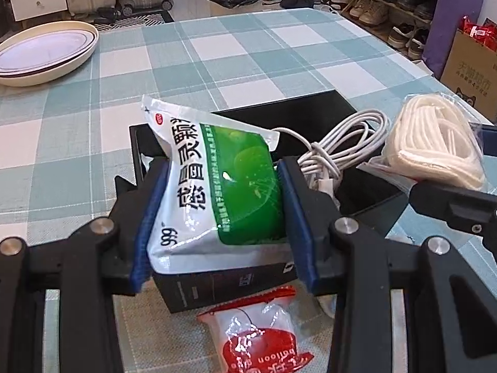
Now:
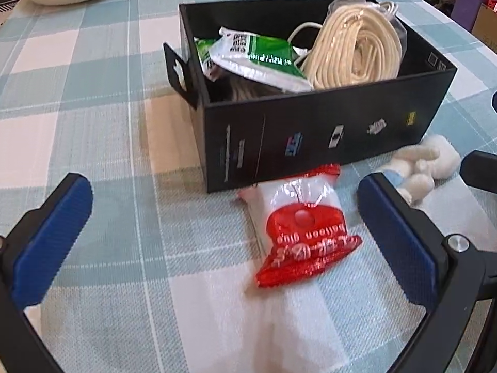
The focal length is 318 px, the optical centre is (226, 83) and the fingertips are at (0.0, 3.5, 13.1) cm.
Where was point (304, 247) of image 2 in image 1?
[256, 371]
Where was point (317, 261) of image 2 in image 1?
out of view
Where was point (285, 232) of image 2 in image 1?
[239, 357]
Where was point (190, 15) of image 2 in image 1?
[139, 138]
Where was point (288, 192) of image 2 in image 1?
[242, 323]
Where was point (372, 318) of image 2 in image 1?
out of view
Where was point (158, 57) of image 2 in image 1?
[120, 159]
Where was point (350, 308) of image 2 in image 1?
out of view
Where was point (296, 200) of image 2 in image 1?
[250, 327]
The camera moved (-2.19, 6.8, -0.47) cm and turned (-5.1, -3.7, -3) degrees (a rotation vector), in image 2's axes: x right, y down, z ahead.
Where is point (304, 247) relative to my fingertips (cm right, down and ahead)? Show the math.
Same point in image 1: (256, 371)
Lens distortion: too large to triangulate
Depth by eye ≈ 13.8 cm
Right of the camera ≈ 3.9 cm
Down from the camera ≈ 8.1 cm
From the fingertips = (right, down, depth) − fingertips = (3.9, 8.1, 13.8) − (0.0, 3.5, 13.1) = (3.9, 4.6, 0.7) cm
Between the fingers? no
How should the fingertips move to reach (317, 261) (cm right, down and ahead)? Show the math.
Same point in image 1: out of view, so can't triangulate
Depth by eye ≈ 13.7 cm
Right of the camera ≈ 4.6 cm
Down from the camera ≈ 8.9 cm
From the fingertips = (right, down, depth) − fingertips = (4.6, 8.9, 13.7) − (0.0, 3.5, 13.1) = (4.6, 5.4, 0.6) cm
Between the fingers? no
